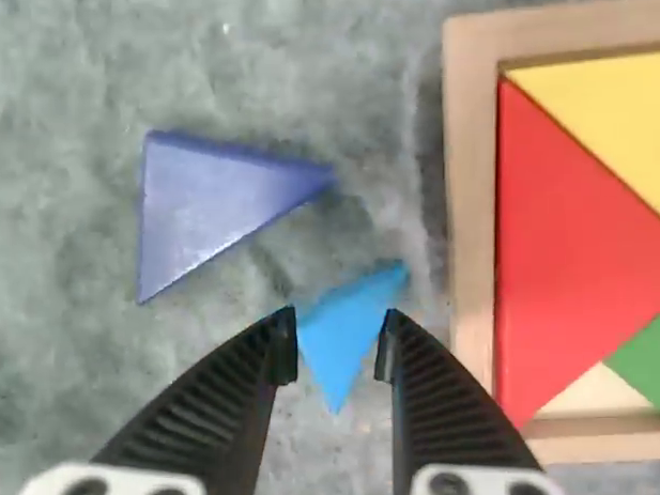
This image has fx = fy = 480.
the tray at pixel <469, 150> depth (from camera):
11.1 centimetres
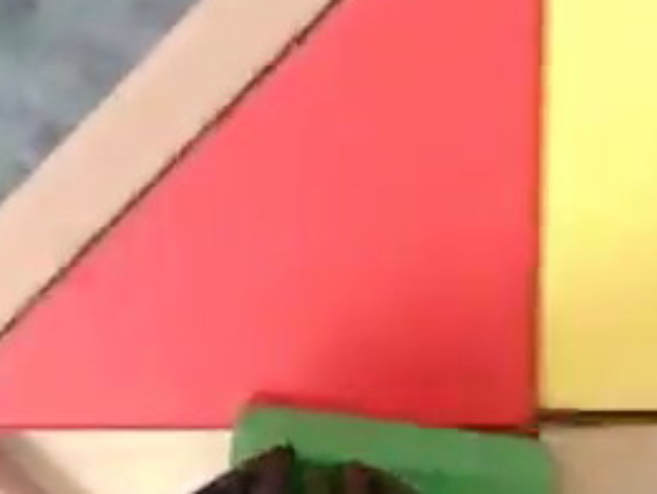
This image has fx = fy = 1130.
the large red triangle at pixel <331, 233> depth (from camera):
12.7 centimetres
